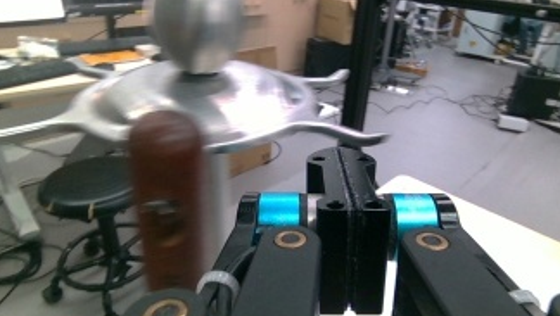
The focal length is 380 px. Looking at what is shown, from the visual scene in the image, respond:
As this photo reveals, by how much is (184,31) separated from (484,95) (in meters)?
3.965

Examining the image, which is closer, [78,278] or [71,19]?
[78,278]

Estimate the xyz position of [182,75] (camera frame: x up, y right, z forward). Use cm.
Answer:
(2.9, -3.4, 13.2)

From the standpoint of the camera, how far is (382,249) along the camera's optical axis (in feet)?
0.273

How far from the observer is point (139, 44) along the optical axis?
1766 mm

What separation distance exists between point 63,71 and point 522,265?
1.528 meters

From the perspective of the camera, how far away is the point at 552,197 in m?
1.996

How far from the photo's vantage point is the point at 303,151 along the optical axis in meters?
2.365

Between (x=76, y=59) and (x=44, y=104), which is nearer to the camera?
(x=76, y=59)

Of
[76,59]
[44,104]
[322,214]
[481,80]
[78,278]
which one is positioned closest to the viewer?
[322,214]

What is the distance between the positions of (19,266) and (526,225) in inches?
86.65

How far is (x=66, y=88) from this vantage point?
1.335 metres

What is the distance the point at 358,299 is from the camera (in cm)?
8.7

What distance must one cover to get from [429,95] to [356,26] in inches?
89.49

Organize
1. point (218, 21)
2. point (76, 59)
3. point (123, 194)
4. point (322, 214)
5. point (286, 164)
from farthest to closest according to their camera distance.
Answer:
point (286, 164)
point (76, 59)
point (123, 194)
point (218, 21)
point (322, 214)

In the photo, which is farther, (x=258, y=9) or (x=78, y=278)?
(x=258, y=9)

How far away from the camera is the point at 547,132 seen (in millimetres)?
2799

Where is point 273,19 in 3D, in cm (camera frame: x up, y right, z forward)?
(114.3, -4.5, 312.0)

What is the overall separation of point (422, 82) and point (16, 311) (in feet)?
12.000

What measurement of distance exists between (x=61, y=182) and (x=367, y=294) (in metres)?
1.249

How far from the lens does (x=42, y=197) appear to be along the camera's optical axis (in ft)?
3.526

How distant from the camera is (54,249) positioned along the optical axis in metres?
1.507

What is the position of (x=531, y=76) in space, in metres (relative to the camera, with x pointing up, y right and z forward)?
(0.608, 1.881, 2.691)
